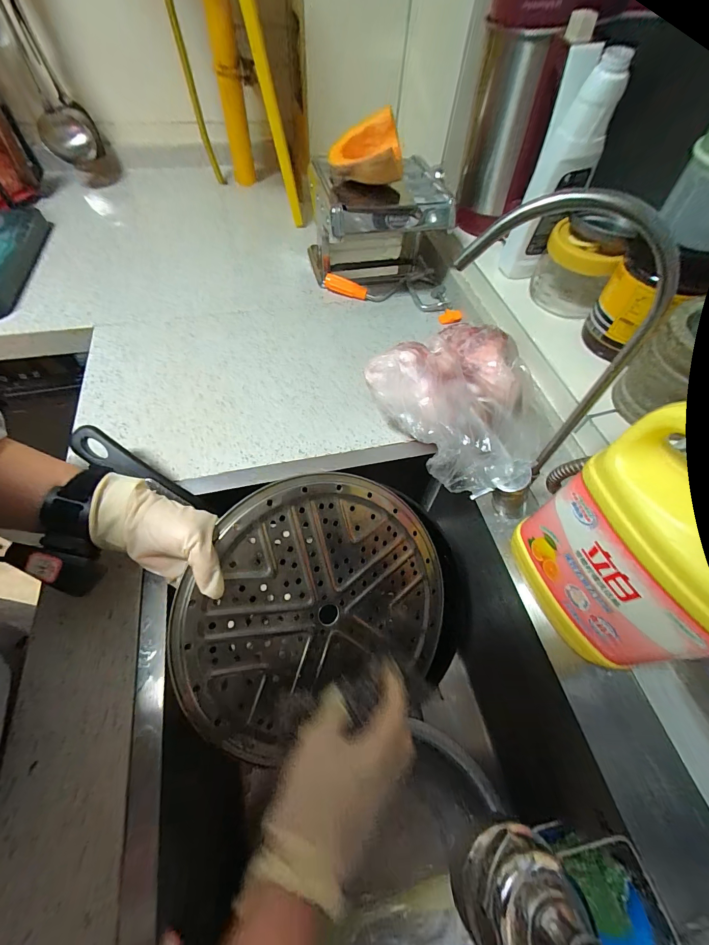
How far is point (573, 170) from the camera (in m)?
0.40
